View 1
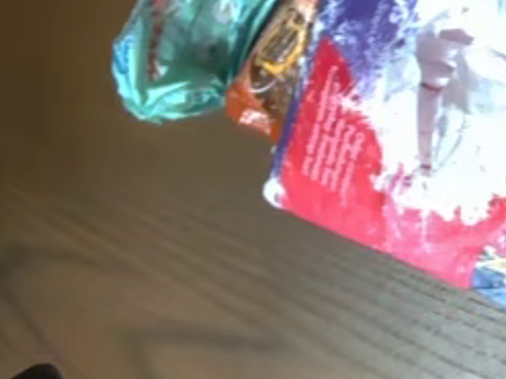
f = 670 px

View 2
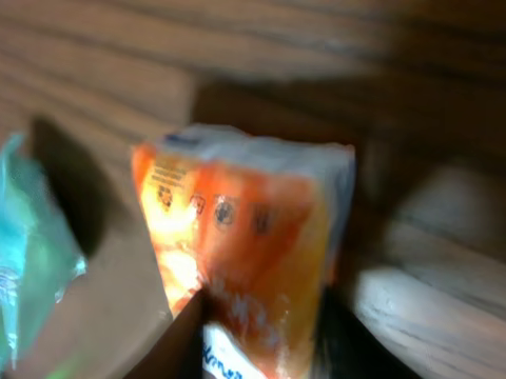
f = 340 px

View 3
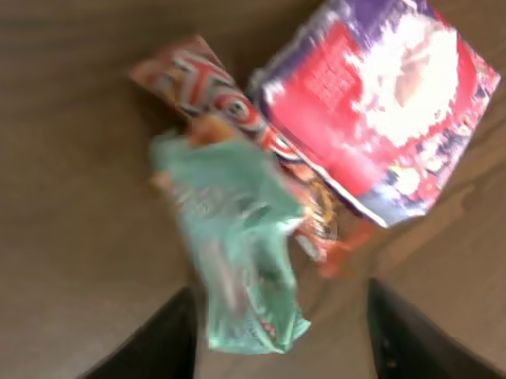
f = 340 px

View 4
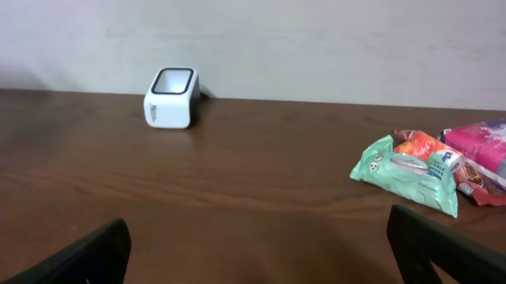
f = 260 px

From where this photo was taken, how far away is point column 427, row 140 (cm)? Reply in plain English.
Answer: From where the picture was taken, point column 427, row 140 is about 37 cm away.
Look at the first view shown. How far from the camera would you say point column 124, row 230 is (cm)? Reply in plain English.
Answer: Looking through the camera, point column 124, row 230 is about 36 cm away.
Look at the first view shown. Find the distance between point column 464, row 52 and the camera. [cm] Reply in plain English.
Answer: The camera sees point column 464, row 52 at a depth of 17 cm.
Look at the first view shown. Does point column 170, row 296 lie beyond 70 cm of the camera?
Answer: No
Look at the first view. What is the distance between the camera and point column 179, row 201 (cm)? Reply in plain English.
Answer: Point column 179, row 201 is at a depth of 33 cm.
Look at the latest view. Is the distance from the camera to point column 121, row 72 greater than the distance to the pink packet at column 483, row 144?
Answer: Yes
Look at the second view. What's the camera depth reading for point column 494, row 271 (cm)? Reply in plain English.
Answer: The camera sees point column 494, row 271 at a depth of 8 cm.
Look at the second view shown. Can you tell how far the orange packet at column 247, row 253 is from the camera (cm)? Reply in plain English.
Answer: Seen from the camera, the orange packet at column 247, row 253 lies at a depth of 7 cm.
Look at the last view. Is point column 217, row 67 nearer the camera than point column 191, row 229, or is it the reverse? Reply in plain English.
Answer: Of point column 217, row 67 and point column 191, row 229, the camera is closer to point column 191, row 229.
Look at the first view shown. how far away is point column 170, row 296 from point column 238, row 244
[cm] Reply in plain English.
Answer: Measured point to point, point column 238, row 244 and point column 170, row 296 are 5 cm apart.
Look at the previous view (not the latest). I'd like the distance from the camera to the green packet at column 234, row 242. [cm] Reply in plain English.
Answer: The green packet at column 234, row 242 has a depth from the camera of 18 cm.
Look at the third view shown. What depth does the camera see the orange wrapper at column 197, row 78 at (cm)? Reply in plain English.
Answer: The orange wrapper at column 197, row 78 sits 20 cm from the camera.
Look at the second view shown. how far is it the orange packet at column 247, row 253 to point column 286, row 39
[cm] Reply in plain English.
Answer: As the crow flies, the orange packet at column 247, row 253 to point column 286, row 39 is 5 cm.
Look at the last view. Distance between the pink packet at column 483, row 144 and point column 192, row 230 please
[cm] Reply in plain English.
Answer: The vector from the pink packet at column 483, row 144 to point column 192, row 230 has a length of 40 cm.
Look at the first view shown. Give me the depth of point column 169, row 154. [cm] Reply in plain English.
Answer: The depth of point column 169, row 154 is 33 cm.
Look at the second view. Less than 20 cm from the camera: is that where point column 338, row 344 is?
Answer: Yes
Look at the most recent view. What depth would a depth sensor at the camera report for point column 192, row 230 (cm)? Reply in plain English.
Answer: As far as I can tell, point column 192, row 230 is 29 cm from the camera.
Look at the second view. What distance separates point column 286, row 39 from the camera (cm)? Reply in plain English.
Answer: Along the camera's viewing axis, point column 286, row 39 is 8 cm out.
